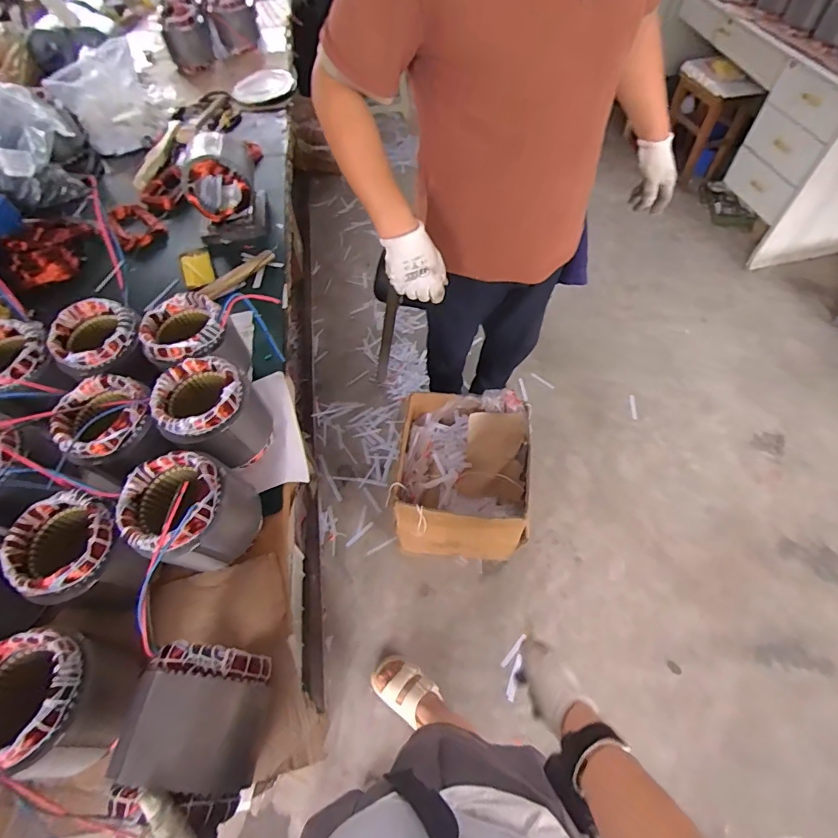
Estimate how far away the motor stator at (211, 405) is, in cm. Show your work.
Edges: (151, 414), (271, 414)
True span ≈ 20.4 cm
Apparent span = 271 - 151 = 120 px
Focal length ≈ 460 px
Distance from the camera = focal length × true span / apparent span = 460 × 20.4 / 120 = 78.2 cm
